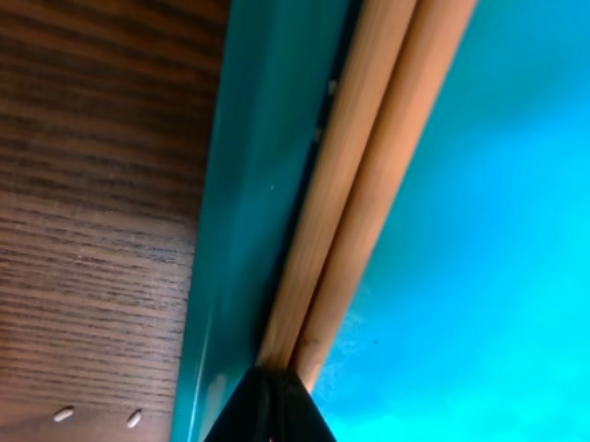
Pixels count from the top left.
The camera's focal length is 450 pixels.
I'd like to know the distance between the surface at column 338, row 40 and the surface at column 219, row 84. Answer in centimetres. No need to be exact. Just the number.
2
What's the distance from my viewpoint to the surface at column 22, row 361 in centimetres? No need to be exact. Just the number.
10
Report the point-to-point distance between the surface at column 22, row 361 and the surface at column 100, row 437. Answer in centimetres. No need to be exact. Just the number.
3
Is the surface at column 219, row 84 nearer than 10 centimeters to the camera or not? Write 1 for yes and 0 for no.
1
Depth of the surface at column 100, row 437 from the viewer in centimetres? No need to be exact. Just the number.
12
